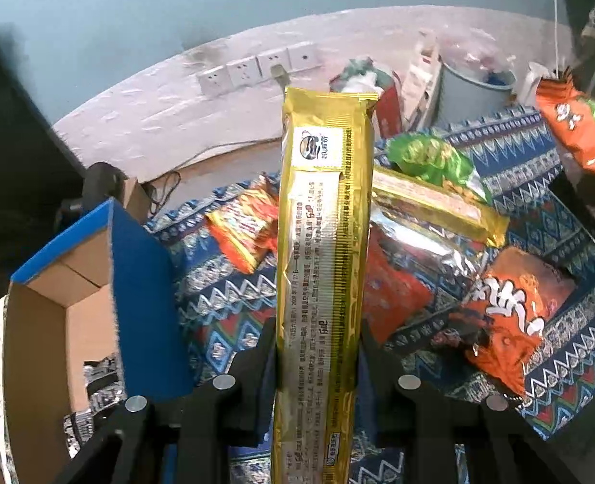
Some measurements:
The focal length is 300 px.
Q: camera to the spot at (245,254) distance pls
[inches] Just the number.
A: 11.7
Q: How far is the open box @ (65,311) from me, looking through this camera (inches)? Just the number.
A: 13.6
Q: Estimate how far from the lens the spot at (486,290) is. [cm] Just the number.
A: 23.0
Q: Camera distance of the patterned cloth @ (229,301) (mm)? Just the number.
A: 286
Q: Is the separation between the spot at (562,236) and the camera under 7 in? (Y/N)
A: N
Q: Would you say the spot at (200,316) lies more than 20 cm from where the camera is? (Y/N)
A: Y
